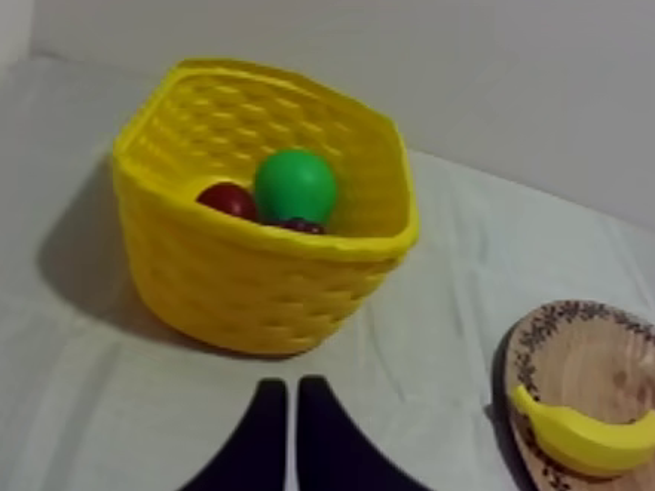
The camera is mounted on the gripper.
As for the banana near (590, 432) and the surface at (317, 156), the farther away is the surface at (317, 156).
